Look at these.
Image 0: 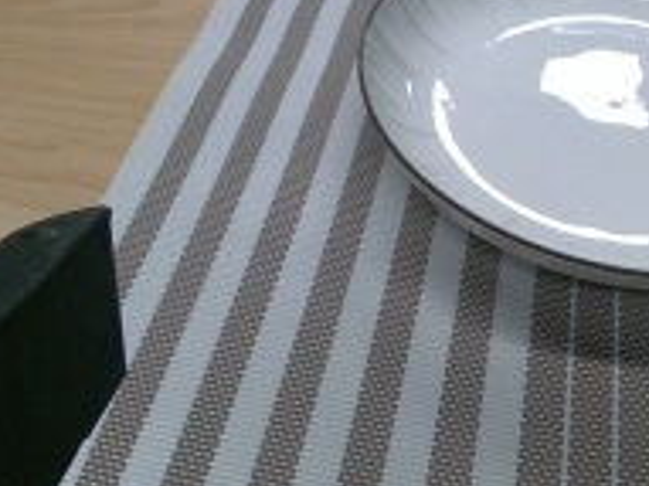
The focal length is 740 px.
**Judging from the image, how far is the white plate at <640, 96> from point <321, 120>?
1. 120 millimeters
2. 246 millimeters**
1

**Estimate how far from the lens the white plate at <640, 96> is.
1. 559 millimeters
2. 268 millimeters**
2

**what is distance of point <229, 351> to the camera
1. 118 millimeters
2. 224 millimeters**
2

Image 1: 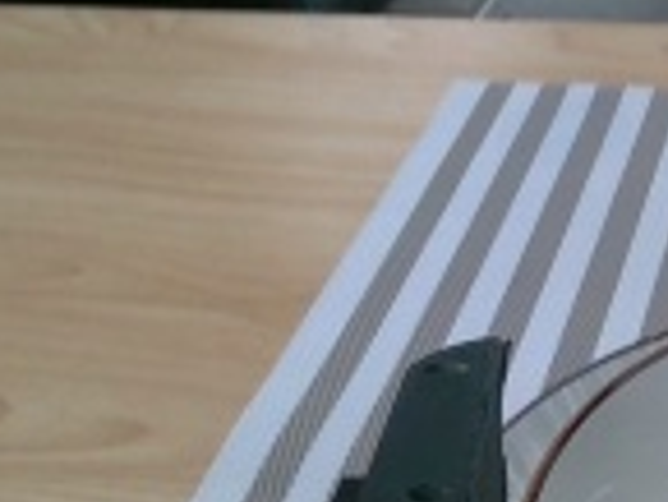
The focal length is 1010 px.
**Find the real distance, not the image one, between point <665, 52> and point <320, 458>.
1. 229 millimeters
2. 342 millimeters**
1

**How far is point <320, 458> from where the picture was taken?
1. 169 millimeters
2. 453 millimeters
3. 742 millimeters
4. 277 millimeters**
4

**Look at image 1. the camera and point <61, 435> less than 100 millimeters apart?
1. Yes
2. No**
2

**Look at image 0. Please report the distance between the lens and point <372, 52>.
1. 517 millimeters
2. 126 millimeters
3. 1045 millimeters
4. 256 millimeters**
4

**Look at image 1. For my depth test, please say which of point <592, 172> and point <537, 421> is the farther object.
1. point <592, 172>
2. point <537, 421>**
1

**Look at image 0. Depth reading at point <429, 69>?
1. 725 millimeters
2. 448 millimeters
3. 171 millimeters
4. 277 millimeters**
4

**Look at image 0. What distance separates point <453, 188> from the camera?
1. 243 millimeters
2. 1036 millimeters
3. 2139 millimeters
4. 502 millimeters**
1

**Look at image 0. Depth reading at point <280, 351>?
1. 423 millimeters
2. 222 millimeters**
2

